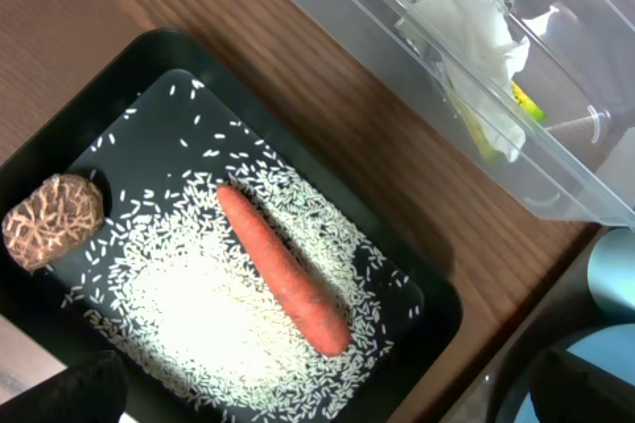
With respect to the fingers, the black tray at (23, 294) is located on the left.
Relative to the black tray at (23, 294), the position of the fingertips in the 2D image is lower.
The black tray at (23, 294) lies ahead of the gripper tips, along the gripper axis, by 14 cm.
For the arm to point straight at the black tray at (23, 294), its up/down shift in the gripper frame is 8 cm down.
